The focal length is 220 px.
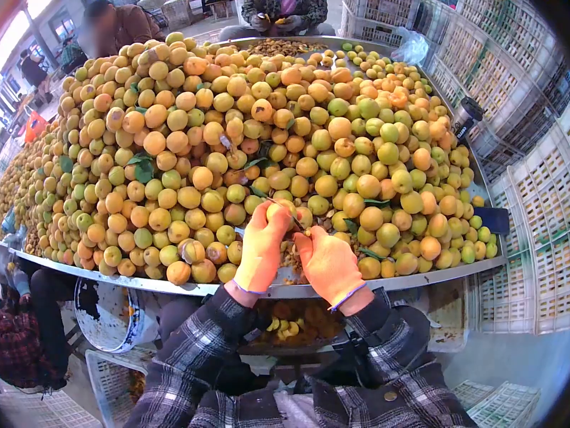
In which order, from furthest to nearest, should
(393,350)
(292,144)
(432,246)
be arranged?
(292,144), (432,246), (393,350)

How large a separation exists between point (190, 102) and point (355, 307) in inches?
19.10

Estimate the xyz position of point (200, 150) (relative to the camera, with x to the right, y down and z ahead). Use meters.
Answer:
(-0.196, -0.151, 0.471)

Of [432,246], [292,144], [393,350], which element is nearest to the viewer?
[393,350]

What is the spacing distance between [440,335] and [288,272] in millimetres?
756

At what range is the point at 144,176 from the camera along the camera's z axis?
399 mm

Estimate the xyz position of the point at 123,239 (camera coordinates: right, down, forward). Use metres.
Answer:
(-0.351, 0.054, 0.381)

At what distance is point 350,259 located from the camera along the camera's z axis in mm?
320

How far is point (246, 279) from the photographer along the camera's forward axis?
0.29m

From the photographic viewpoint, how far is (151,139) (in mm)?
363

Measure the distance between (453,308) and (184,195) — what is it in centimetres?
96.1

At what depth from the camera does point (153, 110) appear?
353 mm

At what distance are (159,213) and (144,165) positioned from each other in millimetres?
117

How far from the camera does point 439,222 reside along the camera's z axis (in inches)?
15.08

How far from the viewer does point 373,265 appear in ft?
1.37

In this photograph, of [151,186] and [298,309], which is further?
[298,309]

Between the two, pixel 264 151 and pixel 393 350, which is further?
pixel 264 151

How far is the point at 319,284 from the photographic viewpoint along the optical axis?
30.4 centimetres

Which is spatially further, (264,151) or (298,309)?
(298,309)

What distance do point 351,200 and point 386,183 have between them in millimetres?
87

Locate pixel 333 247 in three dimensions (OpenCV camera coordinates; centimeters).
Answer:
(7.2, 4.8, 31.3)

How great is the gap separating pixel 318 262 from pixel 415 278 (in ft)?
0.83

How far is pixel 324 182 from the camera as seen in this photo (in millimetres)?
468
